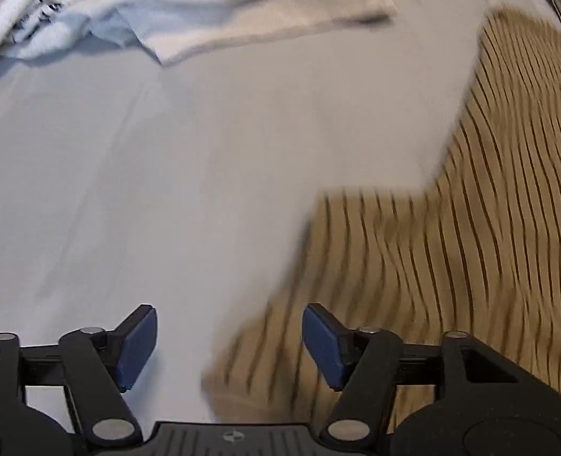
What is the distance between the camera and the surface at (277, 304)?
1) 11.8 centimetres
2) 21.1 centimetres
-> 2)
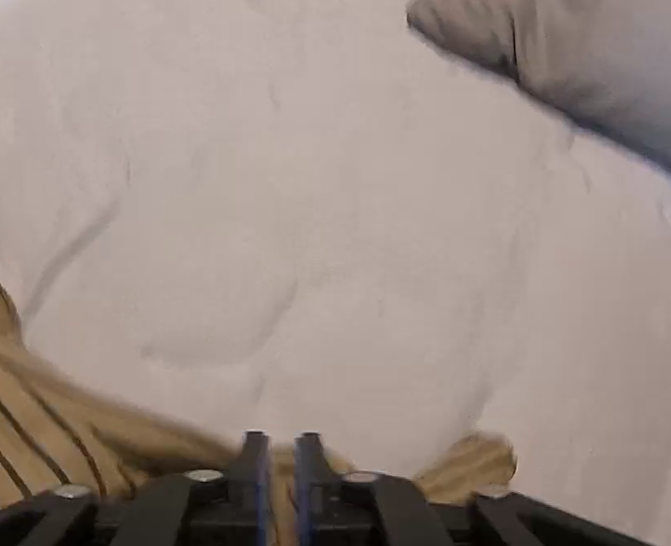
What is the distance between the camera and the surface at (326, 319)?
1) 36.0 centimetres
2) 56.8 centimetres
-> 1)
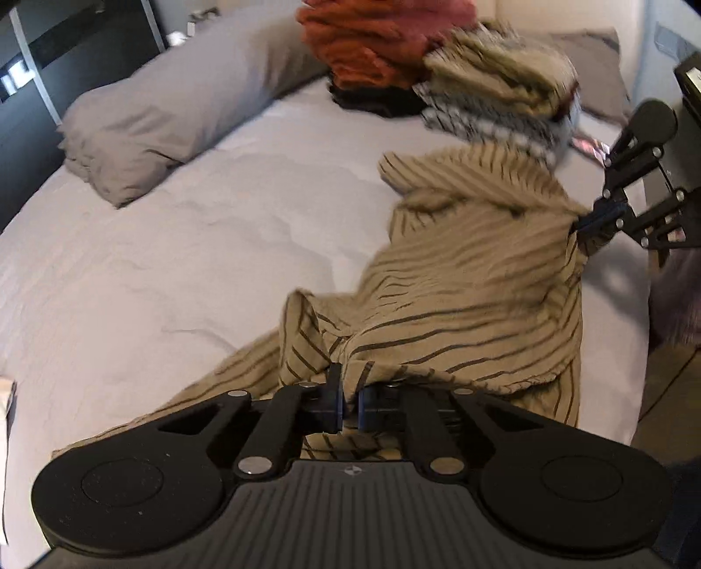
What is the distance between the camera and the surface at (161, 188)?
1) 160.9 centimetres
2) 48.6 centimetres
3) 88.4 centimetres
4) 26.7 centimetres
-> 2)
